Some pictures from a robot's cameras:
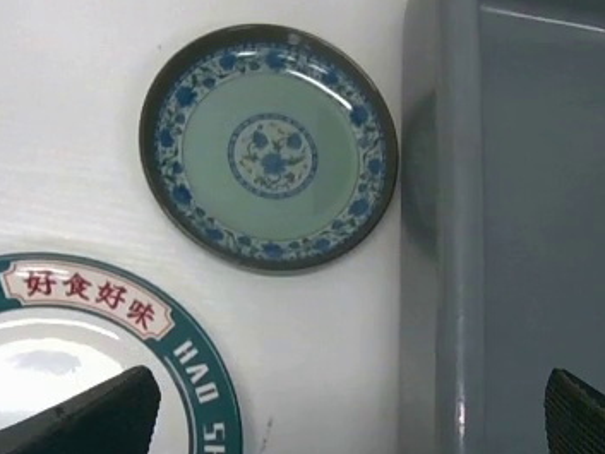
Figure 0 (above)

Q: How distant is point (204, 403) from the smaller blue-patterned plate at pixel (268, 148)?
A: 154 millimeters
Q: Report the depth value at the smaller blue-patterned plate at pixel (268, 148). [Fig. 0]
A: 415 millimeters
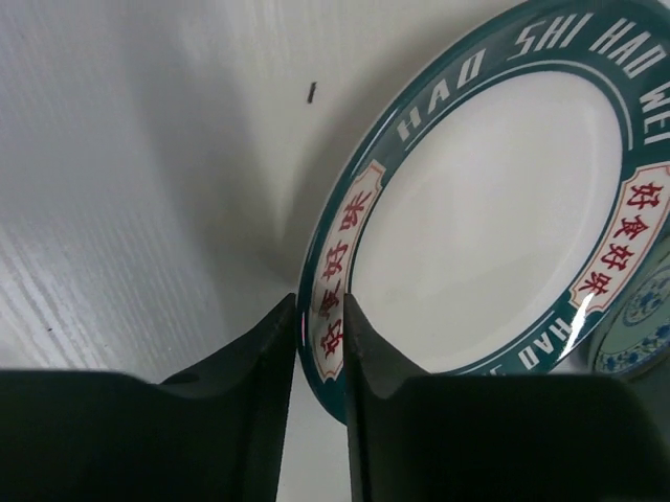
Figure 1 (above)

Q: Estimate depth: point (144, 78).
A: 102 millimeters
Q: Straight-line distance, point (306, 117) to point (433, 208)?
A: 67 millimeters
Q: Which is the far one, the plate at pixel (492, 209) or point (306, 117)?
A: The plate at pixel (492, 209)
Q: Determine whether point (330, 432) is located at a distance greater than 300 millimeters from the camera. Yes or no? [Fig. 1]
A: No
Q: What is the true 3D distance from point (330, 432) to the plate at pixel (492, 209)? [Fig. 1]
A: 136 millimeters
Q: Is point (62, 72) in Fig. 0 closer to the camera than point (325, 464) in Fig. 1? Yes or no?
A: No
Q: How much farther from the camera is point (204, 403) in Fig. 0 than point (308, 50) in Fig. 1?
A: 252 millimeters
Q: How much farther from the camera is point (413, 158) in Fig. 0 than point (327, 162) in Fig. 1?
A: 240 millimeters
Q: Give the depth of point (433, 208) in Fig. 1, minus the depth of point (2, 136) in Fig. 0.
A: -225 millimeters
